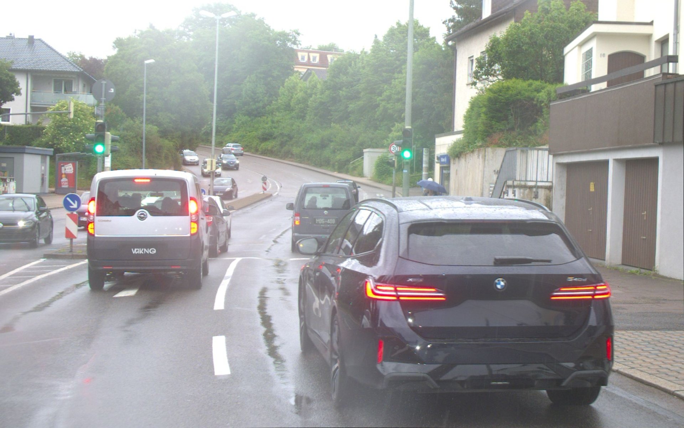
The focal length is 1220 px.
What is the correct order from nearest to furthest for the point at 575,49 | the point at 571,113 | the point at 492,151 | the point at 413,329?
the point at 413,329 < the point at 571,113 < the point at 492,151 < the point at 575,49

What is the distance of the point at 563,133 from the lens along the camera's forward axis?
2949 centimetres

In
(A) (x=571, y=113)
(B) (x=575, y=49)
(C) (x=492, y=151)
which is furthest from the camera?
(B) (x=575, y=49)

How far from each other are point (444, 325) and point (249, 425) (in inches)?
55.5

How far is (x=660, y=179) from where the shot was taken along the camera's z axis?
77.3 ft

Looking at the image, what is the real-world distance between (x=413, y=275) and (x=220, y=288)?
1142cm

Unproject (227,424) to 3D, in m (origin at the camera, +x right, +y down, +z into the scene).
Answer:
(-0.75, 1.43, 8.17)

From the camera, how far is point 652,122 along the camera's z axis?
22.9 metres

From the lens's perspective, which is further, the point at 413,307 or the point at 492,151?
the point at 492,151

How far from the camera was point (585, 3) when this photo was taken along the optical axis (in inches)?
1832

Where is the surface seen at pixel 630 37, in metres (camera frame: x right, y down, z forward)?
(7.92, -4.64, 33.28)

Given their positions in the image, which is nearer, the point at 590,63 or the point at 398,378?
the point at 398,378

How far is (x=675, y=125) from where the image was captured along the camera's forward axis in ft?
70.5

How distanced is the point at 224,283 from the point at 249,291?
149 cm

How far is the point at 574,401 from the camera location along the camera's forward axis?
7.59 meters

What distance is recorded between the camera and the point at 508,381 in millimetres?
7430

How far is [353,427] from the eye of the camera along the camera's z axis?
7.45 metres

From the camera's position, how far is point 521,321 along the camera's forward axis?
739 cm

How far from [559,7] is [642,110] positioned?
24.0 meters

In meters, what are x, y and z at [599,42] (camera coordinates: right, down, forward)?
(7.38, -4.71, 34.71)

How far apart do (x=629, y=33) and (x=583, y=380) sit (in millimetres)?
26842

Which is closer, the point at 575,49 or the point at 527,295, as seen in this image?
the point at 527,295

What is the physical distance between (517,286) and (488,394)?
2.20 feet
